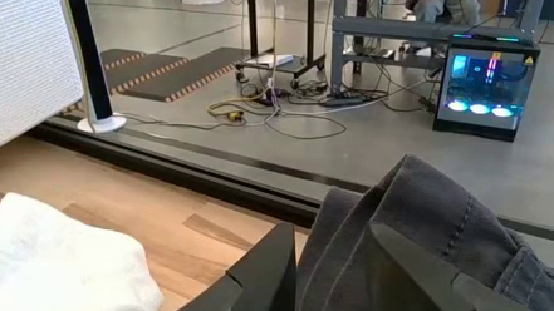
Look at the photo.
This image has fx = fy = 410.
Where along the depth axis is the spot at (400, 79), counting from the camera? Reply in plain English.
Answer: Roughly 346.5 centimetres.
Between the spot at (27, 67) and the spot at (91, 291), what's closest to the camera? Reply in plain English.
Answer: The spot at (91, 291).
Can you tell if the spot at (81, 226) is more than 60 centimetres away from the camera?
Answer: no
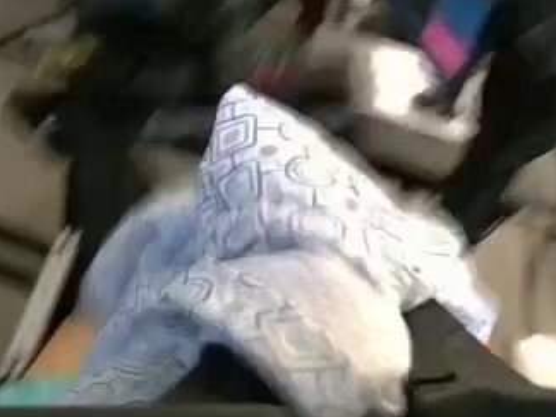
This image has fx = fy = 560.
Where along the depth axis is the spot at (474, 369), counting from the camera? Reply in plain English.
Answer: Roughly 6.7 centimetres.
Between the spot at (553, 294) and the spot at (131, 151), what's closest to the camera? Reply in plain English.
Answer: The spot at (131, 151).
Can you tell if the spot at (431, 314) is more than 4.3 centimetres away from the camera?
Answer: yes
